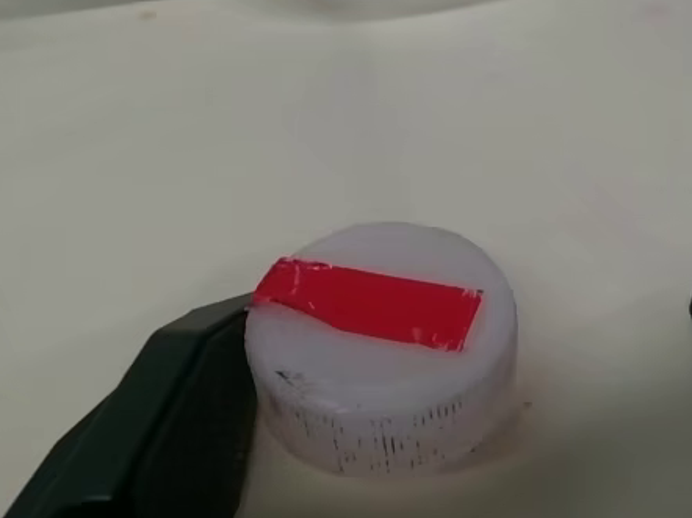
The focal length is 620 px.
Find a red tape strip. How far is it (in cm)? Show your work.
Location: (360, 302)
Opposite edges: (259, 285), (472, 322)
Size in pixels = sqrt((472 - 259)^2 + (322 - 285)^2) = 216 px
Physical size: about 2.9 cm
Distance = focal length * physical size / size in pixels = 620 * 2.9 / 216 = 8.3 cm
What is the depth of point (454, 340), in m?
0.079
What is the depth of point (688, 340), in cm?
9.8
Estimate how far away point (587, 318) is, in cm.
10.0
